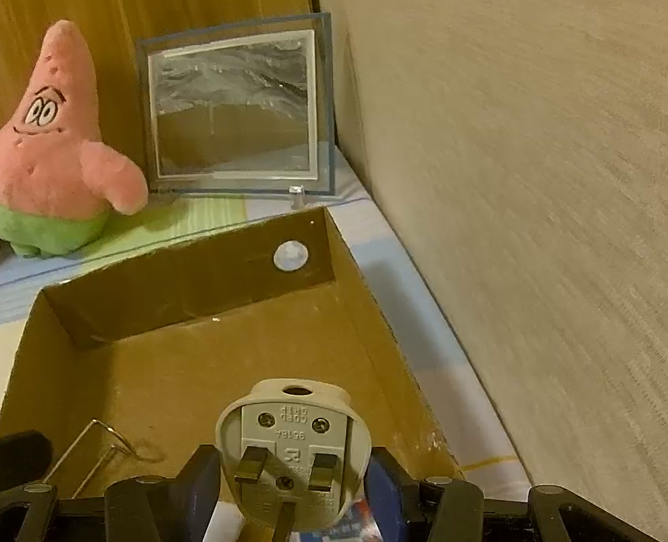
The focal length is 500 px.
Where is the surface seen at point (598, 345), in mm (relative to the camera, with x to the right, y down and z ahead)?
(99, 25, 169)

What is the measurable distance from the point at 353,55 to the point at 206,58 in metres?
0.15

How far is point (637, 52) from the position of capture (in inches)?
4.56

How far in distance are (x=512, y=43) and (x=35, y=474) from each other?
9.58 inches

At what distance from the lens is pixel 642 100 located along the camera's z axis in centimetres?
12.0

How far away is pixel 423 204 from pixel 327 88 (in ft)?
0.53

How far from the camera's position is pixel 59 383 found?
0.977 ft

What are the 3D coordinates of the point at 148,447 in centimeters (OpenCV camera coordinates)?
(-11.0, 10.4, 27.5)

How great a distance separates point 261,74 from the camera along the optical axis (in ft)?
1.49

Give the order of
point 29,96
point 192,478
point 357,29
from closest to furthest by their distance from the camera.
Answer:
1. point 192,478
2. point 357,29
3. point 29,96

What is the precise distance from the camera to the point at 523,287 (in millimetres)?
227

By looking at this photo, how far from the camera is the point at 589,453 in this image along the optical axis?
0.18 meters

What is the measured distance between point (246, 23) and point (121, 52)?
0.15m

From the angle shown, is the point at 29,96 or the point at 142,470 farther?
the point at 29,96

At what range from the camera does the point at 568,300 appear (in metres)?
0.19

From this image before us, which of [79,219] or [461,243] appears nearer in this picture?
[461,243]

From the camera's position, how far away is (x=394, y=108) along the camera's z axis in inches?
14.28

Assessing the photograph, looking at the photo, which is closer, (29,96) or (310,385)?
(310,385)

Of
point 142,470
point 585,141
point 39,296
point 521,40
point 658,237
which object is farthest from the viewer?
point 39,296

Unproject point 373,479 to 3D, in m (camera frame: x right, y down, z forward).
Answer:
(0.010, 0.052, 0.119)

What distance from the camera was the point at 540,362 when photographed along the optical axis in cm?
21.9

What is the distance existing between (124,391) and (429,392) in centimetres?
20.0

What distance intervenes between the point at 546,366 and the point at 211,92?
1.323ft
